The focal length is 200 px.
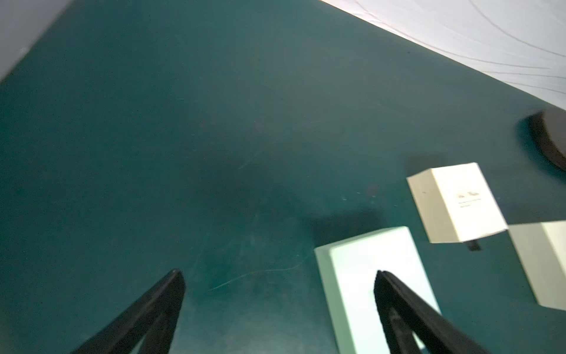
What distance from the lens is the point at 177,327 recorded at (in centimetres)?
16.2

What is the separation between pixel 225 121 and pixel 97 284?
17.9 centimetres

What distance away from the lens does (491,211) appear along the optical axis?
23.1cm

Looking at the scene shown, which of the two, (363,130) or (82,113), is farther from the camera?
(363,130)

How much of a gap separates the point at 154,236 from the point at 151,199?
3.2cm

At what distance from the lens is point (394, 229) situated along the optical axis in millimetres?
197

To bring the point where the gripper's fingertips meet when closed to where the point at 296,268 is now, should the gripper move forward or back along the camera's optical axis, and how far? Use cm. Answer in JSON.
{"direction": "forward", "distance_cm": 10.2}

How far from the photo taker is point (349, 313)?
158mm

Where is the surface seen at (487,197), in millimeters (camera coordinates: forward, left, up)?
(238, -249, -28)

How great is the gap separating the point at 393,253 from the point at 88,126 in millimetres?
320

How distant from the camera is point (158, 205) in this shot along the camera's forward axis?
0.19 m

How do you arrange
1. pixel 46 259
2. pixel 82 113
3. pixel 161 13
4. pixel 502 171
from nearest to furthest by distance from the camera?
pixel 46 259 < pixel 82 113 < pixel 161 13 < pixel 502 171

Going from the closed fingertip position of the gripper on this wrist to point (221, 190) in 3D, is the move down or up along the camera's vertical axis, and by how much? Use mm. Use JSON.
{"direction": "up", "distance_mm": 33}

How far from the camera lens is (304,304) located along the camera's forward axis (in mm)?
188

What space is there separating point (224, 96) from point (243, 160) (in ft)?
0.27

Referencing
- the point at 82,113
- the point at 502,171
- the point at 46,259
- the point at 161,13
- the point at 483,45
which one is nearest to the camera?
the point at 46,259

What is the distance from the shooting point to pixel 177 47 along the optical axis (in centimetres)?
25.1

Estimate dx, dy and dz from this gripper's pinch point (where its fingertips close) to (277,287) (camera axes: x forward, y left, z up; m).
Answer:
(0.092, 0.003, -0.051)

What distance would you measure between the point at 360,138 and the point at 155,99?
0.838 feet

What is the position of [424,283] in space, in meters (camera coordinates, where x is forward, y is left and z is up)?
(0.183, -0.133, -0.096)

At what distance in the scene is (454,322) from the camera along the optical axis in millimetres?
215

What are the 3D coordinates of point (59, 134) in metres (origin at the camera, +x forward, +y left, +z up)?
(0.189, 0.212, 0.035)

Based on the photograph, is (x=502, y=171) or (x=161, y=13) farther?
(x=502, y=171)

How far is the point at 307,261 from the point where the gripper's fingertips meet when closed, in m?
0.12

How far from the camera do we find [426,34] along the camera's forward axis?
36.7cm

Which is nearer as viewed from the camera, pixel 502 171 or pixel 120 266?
pixel 120 266

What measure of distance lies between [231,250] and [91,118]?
0.19m
